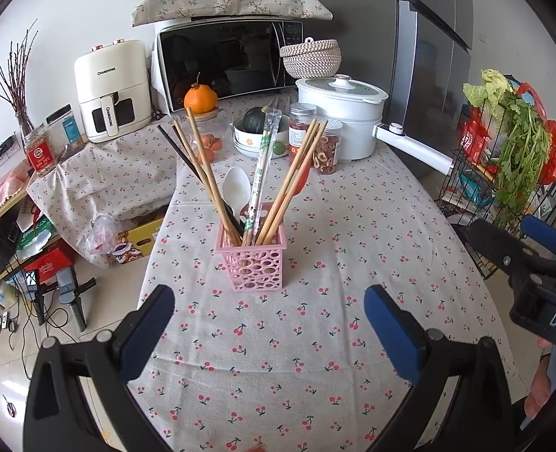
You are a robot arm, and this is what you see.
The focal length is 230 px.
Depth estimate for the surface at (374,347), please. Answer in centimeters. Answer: 24.2 cm.
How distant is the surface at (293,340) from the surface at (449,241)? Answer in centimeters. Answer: 35.0 cm.
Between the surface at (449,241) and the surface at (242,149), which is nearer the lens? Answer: The surface at (449,241).
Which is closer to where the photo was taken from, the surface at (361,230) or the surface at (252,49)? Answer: The surface at (361,230).
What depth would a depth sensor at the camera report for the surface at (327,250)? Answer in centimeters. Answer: 35.7 cm.
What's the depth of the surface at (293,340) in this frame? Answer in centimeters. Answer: 25.7 cm.
